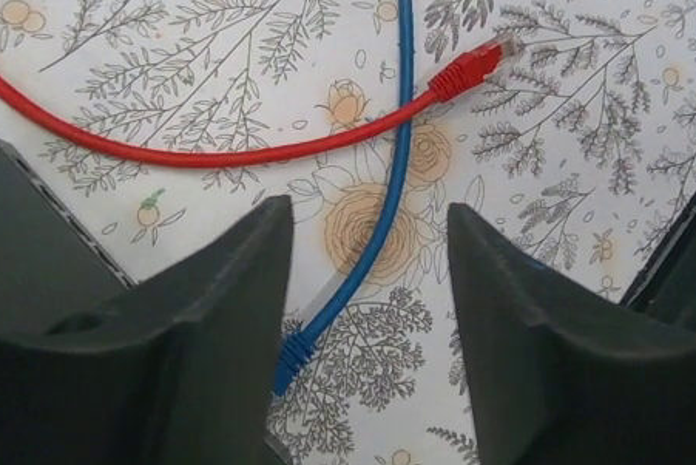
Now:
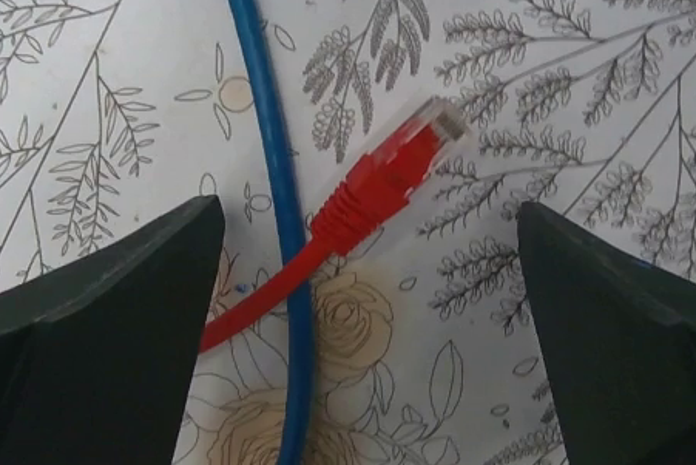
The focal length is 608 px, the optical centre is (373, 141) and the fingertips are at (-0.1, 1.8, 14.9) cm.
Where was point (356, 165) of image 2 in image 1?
[459, 57]
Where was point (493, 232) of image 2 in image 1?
[510, 119]
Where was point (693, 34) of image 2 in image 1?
[614, 46]
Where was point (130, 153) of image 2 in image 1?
[319, 26]
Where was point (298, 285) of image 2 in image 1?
[408, 118]
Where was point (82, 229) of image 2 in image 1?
[278, 62]
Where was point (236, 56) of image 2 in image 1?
out of view
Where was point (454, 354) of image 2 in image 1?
[480, 183]
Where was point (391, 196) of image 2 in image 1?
[477, 75]
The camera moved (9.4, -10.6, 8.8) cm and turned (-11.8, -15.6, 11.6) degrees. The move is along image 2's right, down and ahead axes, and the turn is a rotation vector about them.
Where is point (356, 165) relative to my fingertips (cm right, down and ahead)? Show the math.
Match in image 1: (459, 57)
Lens distortion: small
Without the rotation = (459, 57) rotated by (11.8, 15.6, -11.6) degrees = (613, -125)
Disparity in y = -125 - 165 = -290 px
Pixels from centre = -125 - 141 = -266 px
Depth = (focal length * move down - pixels from centre * move ahead) / disparity = (608 * (-10.6) - (-266) * 8.8) / (-290) = (-6444.8 - (-2340.8)) / (-290) = -4104 / (-290) = 14.2 cm
Right of the camera = (x - centre x) * depth / focal length = (356 - 373) * 14.2 / 608 = -0.4 cm
Down from the camera = (y - centre y) * depth / focal length = (165 - 141) * 14.2 / 608 = 0.6 cm
From the fingertips = (right, down, depth) - fingertips = (-0.4, 0.6, 14.2) - (-0.1, 1.8, 14.9) = (-0.3, -1.2, -0.7) cm
Between the fingers? maybe
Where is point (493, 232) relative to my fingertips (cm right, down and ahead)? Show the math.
Match in image 1: (510, 119)
Lens distortion: small
Without the rotation = (510, 119) rotated by (11.8, 15.6, -11.6) degrees = (686, -69)
Disparity in y = -69 - 232 = -301 px
Pixels from centre = -69 - 141 = -210 px
Depth = (focal length * move down - pixels from centre * move ahead) / disparity = (608 * (-10.6) - (-210) * 8.8) / (-301) = (-6444.8 - (-1848)) / (-301) = -4596.8 / (-301) = 15.3 cm
Right of the camera = (x - centre x) * depth / focal length = (493 - 373) * 15.3 / 608 = 3.0 cm
Down from the camera = (y - centre y) * depth / focal length = (232 - 141) * 15.3 / 608 = 2.3 cm
From the fingertips = (right, down, depth) - fingertips = (3.0, 2.3, 15.3) - (-0.1, 1.8, 14.9) = (3.1, 0.5, 0.4) cm
Between the fingers? maybe
